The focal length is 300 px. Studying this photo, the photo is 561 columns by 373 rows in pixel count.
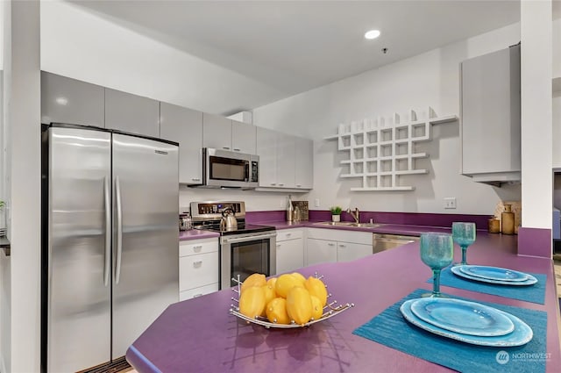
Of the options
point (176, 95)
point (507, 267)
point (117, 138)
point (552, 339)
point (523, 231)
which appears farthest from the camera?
point (176, 95)

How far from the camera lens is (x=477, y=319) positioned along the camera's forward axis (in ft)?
2.31

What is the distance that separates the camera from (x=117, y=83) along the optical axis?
3.63 m

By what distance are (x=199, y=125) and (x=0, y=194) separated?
181 cm

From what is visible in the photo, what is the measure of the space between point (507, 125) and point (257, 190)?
9.36 ft

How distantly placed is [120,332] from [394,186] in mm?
2973

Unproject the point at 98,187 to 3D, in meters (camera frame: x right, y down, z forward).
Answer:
(-1.22, 0.01, 2.00)

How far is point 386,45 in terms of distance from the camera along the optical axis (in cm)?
312

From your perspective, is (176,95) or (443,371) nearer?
(443,371)

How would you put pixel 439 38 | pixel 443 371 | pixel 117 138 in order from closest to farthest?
pixel 443 371, pixel 117 138, pixel 439 38

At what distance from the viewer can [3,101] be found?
250 cm

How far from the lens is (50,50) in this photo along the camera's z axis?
2.89m

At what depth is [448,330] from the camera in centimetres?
65

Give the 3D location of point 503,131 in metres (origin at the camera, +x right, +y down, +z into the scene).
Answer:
(1.43, -0.35, 1.91)

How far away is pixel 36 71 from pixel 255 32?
5.88 feet

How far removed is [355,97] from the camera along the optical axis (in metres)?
3.94

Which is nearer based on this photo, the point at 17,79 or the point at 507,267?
the point at 507,267

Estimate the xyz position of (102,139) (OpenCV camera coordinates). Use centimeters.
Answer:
(-121, -31, 202)

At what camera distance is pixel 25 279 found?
1.78 metres

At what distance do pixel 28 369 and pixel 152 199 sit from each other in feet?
4.06

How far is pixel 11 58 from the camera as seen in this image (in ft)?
5.70

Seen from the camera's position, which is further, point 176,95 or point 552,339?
point 176,95

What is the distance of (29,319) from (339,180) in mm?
3390
